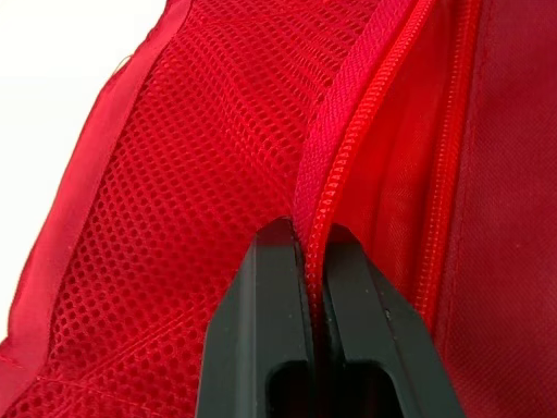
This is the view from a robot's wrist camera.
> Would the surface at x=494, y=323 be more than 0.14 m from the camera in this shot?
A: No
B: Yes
A
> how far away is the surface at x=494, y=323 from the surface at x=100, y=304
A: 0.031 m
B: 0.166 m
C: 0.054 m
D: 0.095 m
D
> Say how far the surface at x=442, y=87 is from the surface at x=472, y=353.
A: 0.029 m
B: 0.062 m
B
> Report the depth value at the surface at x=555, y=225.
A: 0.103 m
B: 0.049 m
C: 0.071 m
A
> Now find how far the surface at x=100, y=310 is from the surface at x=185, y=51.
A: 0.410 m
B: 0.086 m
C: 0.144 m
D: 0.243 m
B
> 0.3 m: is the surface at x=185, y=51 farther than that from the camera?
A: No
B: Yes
A
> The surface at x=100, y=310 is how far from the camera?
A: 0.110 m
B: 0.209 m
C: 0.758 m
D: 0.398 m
A
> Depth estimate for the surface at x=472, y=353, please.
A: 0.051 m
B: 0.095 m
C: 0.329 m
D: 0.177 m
B
